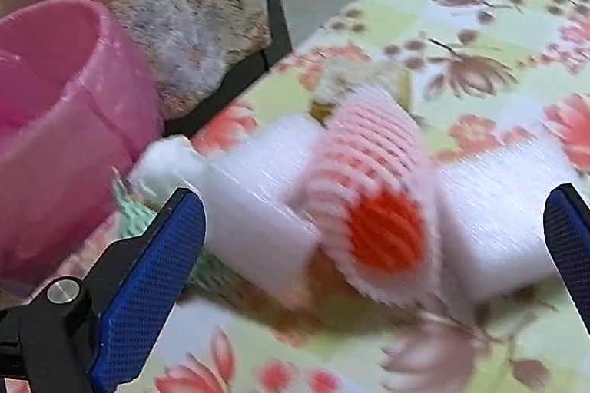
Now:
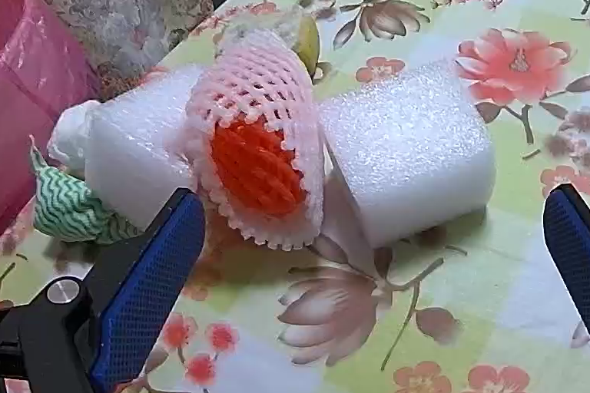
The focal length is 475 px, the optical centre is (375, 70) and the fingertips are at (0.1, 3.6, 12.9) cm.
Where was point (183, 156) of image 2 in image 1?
[308, 215]
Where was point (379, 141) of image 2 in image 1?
[485, 204]
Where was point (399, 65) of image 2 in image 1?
[490, 124]
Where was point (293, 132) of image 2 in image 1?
[423, 200]
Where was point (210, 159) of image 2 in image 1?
[342, 223]
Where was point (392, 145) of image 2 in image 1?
[496, 208]
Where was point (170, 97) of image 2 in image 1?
[285, 150]
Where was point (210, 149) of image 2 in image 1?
[348, 215]
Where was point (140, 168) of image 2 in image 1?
[260, 223]
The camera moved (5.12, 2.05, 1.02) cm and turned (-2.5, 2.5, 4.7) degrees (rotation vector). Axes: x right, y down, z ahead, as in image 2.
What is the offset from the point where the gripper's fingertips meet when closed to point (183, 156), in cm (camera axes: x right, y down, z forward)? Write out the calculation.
In image 1: (308, 215)
Lens distortion: too large to triangulate
Estimated depth ≈ 19.5 cm
Right of the camera ≈ -8.4 cm
Down from the camera ≈ 3.8 cm
Offset = (right, down, depth) - fingertips = (-8.4, 3.8, 19.5) - (0.1, 3.6, 12.9) = (-8.5, 0.2, 6.6) cm
Is that point where the fingertips would close? no
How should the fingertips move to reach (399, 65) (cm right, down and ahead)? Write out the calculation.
In image 1: (490, 124)
Lens distortion: small
Corrected for the turn = (490, 124) rotated by (2.5, -2.5, -4.7) degrees = (471, 94)
Disparity in x = 471 - 399 = 72 px
Pixels from centre = 471 - 375 = 96 px
Depth = (focal length · move right - pixels from centre · move ahead) / disparity = (475 · 5.12 - 96 · 1.02) / 72 = (2432 - 97.92) / 72 = 2334.08 / 72 = 32.4 cm
Right of the camera = (x - centre x) · depth / focal length = (399 - 375) · 32.4 / 475 = 1.6 cm
Down from the camera = (y - centre y) · depth / focal length = (65 - 70) · 32.4 / 475 = -0.3 cm
Offset = (right, down, depth) - fingertips = (1.6, -0.3, 32.4) - (0.1, 3.6, 12.9) = (1.5, -3.9, 19.5) cm
Is that point where the fingertips would close? no
